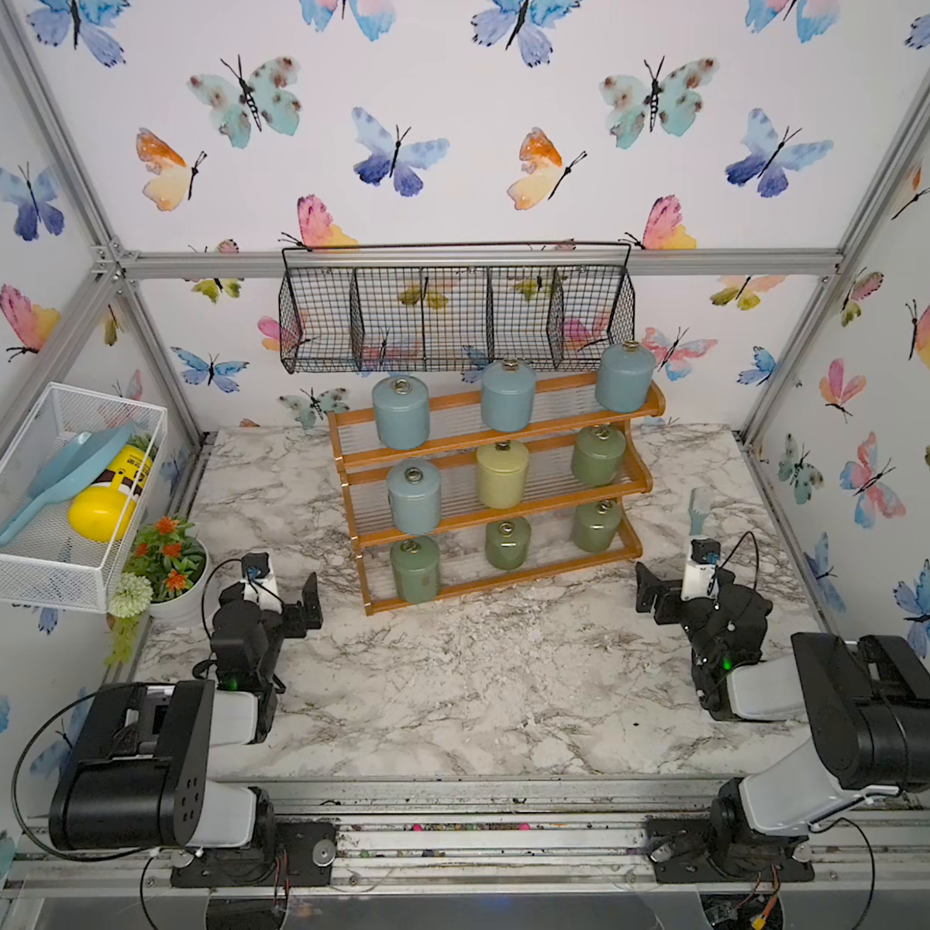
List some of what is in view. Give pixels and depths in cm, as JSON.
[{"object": "potted orange flower plant", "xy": [166, 579], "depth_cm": 86.4}, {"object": "yellow-green canister", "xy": [502, 466], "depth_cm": 86.7}, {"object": "green canister", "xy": [597, 453], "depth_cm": 91.0}, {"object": "green canister", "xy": [415, 559], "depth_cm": 92.3}, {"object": "aluminium base rail", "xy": [389, 832], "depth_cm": 78.1}]
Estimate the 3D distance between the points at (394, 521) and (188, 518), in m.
0.469
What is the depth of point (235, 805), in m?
0.642
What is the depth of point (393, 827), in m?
0.784
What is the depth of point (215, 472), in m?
1.186
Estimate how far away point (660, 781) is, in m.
0.829
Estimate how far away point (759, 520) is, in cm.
110.1
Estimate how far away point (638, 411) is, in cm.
85.3
